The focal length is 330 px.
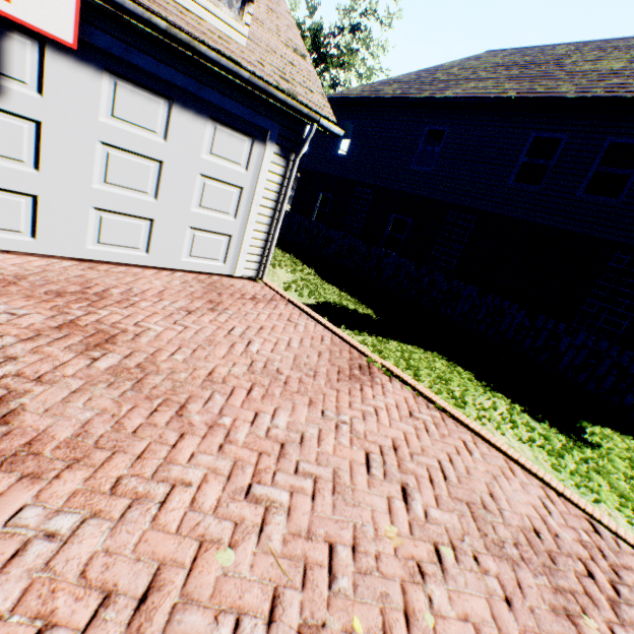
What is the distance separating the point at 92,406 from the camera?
2634 millimetres

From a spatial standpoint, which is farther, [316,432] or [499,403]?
[499,403]

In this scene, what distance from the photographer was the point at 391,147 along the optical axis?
14128 millimetres

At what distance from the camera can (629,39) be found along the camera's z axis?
1240cm

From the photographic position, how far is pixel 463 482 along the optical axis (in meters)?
3.34

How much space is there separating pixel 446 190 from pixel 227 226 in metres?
9.49

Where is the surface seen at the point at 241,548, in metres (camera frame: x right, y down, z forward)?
(-0.47, 1.44, 2.03)

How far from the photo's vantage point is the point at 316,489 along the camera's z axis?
2635mm

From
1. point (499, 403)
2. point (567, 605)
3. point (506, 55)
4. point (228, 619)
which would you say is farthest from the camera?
point (506, 55)

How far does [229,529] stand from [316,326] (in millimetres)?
4106

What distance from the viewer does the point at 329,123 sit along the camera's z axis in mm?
6179

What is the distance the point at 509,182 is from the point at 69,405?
1280 centimetres

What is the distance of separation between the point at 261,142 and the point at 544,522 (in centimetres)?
679

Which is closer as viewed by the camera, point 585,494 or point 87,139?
point 585,494

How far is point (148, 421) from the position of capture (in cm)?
269

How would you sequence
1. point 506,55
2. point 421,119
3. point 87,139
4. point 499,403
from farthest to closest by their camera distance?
point 506,55 > point 421,119 > point 499,403 > point 87,139

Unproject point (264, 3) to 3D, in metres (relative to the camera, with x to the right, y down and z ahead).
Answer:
(-1.10, -6.55, 6.77)

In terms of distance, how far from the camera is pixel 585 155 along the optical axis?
30.9 feet

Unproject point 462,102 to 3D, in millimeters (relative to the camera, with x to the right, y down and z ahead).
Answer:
(5164, -7623, 11555)

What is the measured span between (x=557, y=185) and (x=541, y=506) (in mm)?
10122

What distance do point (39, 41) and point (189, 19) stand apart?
1.91 meters

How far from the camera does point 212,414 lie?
119 inches

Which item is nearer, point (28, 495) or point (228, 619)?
point (228, 619)
